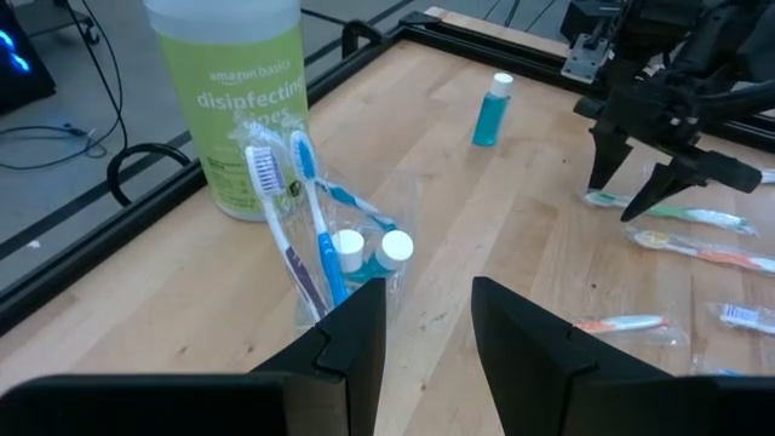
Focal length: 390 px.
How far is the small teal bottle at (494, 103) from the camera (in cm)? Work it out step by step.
Actual size ≈ 9.1 cm
Opposite edges: (482, 145), (504, 73)
Apparent size = √((504 - 482)² + (145 - 73)²) = 75 px
Distance from the camera = focal length × actual size / apparent size = 390 × 9.1 / 75 = 47.3 cm
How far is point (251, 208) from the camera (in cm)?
37.8
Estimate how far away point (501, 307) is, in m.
0.084
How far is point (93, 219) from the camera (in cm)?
146.9
